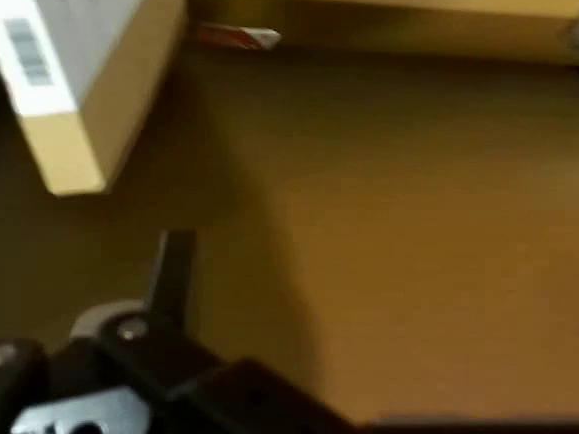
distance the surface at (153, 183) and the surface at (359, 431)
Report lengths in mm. 316
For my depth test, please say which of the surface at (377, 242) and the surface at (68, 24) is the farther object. surface at (377, 242)
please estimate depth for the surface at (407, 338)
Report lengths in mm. 360
